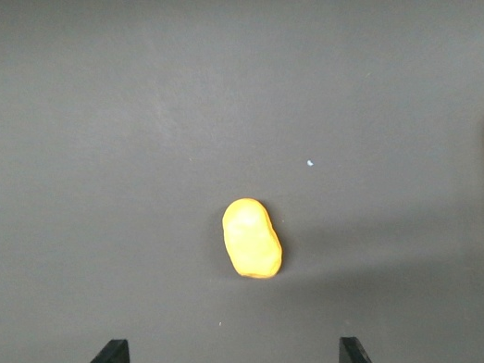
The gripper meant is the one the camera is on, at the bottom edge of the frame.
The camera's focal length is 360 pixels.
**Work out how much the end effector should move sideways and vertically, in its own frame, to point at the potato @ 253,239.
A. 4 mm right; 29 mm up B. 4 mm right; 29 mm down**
A

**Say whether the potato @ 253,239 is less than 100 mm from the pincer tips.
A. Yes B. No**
B

